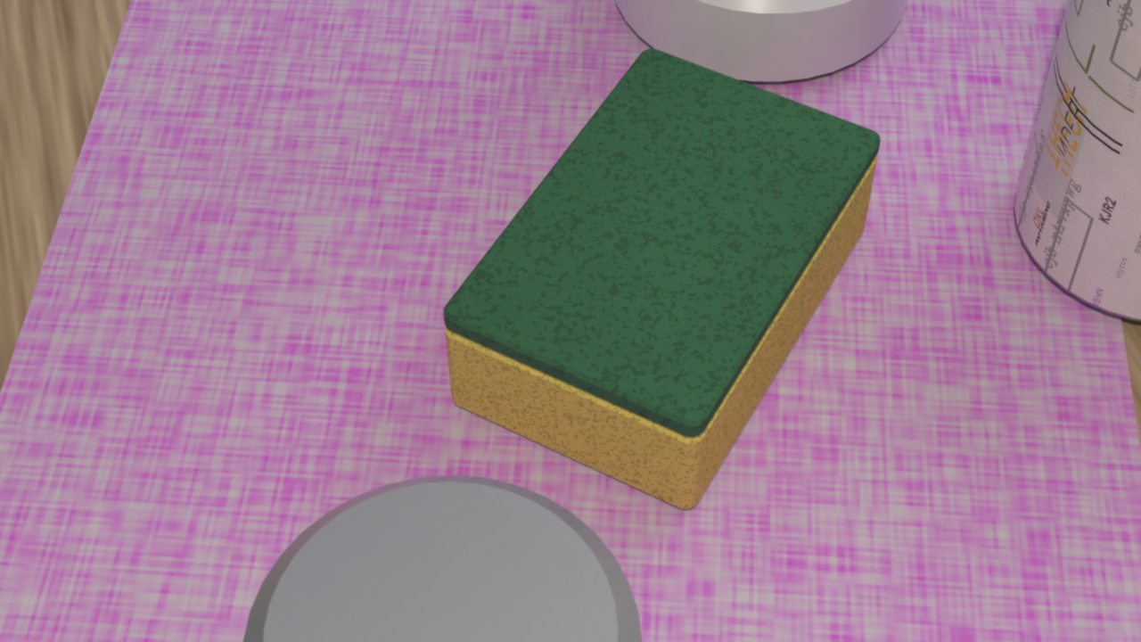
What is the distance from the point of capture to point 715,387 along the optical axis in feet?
1.405

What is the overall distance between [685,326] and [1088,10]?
0.124m

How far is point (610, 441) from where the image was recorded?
445mm

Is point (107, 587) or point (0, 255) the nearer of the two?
point (107, 587)

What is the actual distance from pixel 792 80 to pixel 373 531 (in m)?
0.284

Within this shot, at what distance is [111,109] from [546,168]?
0.134m

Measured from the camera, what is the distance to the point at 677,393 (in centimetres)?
42.7

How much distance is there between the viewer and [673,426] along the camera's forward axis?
42.5 cm

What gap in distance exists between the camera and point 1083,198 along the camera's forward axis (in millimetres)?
465

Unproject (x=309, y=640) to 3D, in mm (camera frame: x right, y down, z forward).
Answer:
(-42, 52, 293)

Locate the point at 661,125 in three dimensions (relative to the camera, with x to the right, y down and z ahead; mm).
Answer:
(24, -52, 483)

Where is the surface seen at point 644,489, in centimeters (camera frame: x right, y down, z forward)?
(1.9, 4.2, 45.3)

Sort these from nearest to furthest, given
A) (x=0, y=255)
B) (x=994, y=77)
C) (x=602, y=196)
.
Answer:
1. (x=602, y=196)
2. (x=0, y=255)
3. (x=994, y=77)

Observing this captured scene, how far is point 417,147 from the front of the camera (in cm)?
53.2

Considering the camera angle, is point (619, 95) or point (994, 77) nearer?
point (619, 95)

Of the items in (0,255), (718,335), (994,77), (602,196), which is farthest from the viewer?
(994,77)

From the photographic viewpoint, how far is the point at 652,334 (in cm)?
43.8

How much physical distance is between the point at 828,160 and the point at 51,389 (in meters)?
0.214

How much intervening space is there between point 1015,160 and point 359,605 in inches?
11.73

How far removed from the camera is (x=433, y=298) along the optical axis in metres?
0.496

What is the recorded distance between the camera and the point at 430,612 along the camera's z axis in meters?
0.296

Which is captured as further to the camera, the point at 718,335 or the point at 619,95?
the point at 619,95

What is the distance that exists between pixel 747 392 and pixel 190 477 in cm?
14.3
